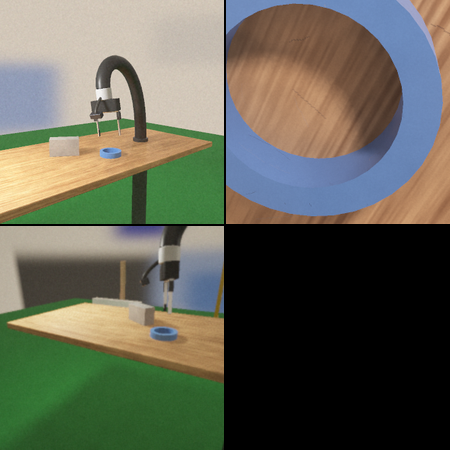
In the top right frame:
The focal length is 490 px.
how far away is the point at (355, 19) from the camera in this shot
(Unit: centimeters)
About 17 centimetres.
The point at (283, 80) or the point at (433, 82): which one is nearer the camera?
Going with the point at (433, 82).
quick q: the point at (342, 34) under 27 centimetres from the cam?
Yes
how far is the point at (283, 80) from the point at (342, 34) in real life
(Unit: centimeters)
My estimate is 3 centimetres.
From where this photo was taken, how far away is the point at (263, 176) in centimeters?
Around 20 centimetres.
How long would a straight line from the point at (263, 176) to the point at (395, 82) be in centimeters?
~7 centimetres
